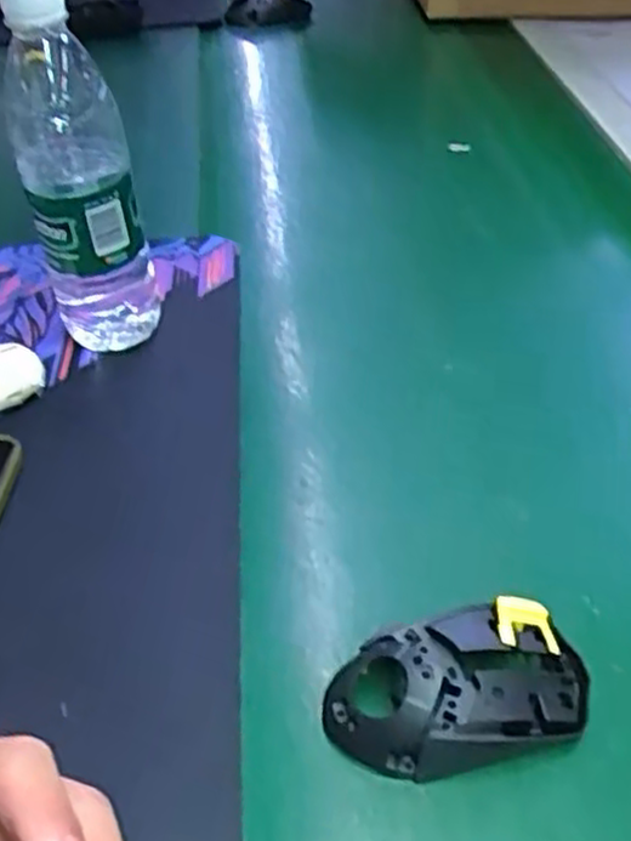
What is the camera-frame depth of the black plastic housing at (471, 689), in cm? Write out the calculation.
Edge pixels: (322, 729), (581, 658)
True size across the view ≈ 11.8 cm
Apparent size = √((581 - 322)² + (729 - 658)²) = 269 px
Focal length ≈ 880 px
Depth = focal length · true size / apparent size = 880 · 11.8 / 269 = 38.6 cm
